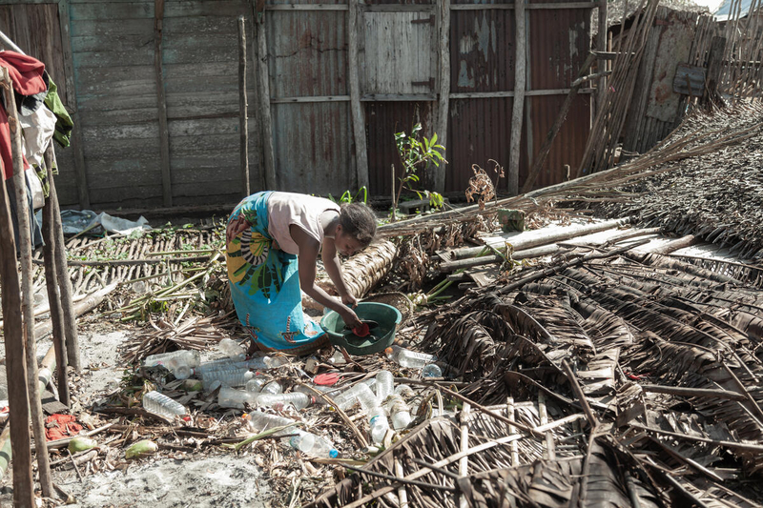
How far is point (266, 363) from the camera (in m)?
4.098
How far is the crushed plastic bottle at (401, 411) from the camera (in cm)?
337.7
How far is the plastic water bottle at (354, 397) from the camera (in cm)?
364.8
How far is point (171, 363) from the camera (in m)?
4.180
